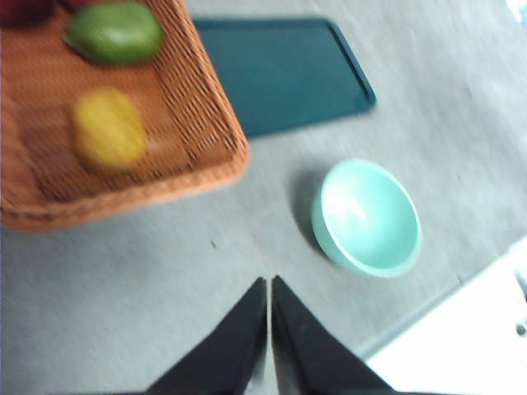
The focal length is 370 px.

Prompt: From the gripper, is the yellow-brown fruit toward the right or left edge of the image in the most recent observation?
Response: left

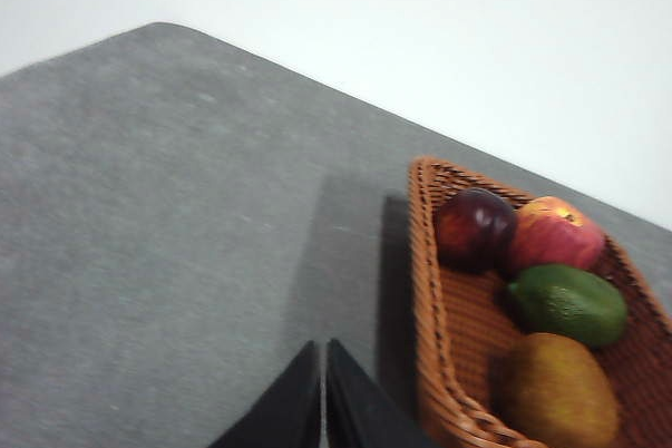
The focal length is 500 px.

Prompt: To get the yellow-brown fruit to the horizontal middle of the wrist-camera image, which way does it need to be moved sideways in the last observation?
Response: left

